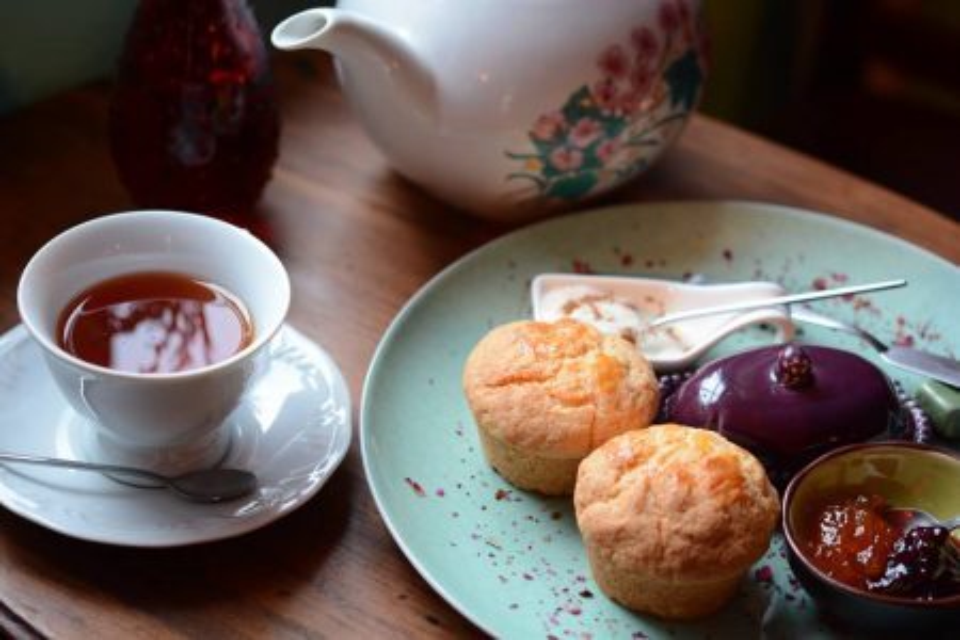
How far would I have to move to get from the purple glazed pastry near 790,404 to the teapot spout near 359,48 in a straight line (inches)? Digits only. 8.4
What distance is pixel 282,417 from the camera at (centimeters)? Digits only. 70.1
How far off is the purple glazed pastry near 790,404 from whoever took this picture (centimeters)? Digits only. 69.5
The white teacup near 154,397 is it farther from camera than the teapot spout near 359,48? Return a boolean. false
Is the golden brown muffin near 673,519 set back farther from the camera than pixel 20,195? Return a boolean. false
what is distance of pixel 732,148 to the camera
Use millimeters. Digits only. 880
